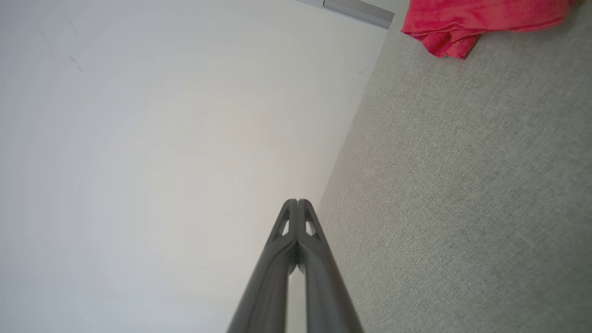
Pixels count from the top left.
With point (384, 257) set to zero depth, point (165, 181) sits at 43.6 centimeters.
With point (505, 157) set to zero depth, point (373, 221) sits at 12.3 centimeters.
With point (437, 289) set to zero depth, point (232, 120) sits at 44.5 centimeters.
